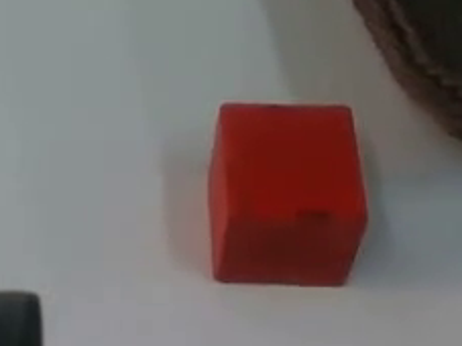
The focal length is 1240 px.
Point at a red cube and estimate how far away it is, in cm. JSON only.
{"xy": [292, 192], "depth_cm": 43.6}
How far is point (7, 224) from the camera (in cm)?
48.1
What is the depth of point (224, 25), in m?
0.553
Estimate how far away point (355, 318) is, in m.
0.459
